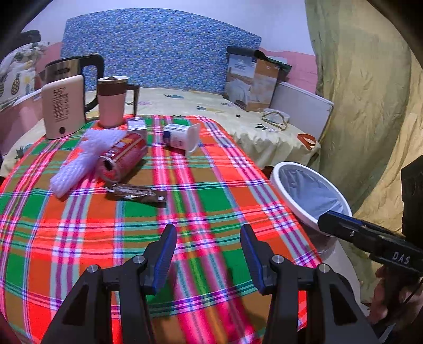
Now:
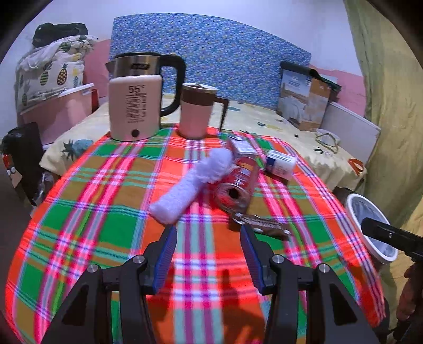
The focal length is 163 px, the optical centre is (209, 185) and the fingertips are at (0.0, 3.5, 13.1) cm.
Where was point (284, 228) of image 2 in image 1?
[158, 194]
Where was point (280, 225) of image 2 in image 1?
[154, 192]
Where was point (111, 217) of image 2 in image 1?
[30, 198]
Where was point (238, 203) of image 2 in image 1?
[113, 174]
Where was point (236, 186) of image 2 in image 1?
[106, 158]
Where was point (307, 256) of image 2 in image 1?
[187, 224]
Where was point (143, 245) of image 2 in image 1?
[44, 215]
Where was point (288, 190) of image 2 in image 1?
[185, 160]
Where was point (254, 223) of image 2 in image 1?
[125, 191]
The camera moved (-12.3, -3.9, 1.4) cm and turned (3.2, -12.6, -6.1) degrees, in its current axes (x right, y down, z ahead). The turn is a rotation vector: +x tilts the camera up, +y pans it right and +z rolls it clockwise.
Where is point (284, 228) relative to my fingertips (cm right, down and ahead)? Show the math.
Match in image 1: (158, 194)
Lens distortion: too large to triangulate
Depth ≈ 20.1 cm
Right of the camera ≈ 10.2 cm
Down from the camera ≈ 5.8 cm
Offset = (right, down, depth) - fingertips = (10.2, 5.8, 20.1) - (0.0, 3.5, 13.1) = (10.2, 2.3, 7.0) cm
Is that point where the fingertips would close? no
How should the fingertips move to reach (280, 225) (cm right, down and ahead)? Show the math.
Match in image 1: (154, 192)
Lens distortion: too large to triangulate
Depth ≈ 20.2 cm
Right of the camera ≈ 9.6 cm
Down from the camera ≈ 5.5 cm
Offset = (right, down, depth) - fingertips = (9.6, 5.5, 20.2) - (0.0, 3.5, 13.1) = (9.6, 2.0, 7.1) cm
Is that point where the fingertips would close? no
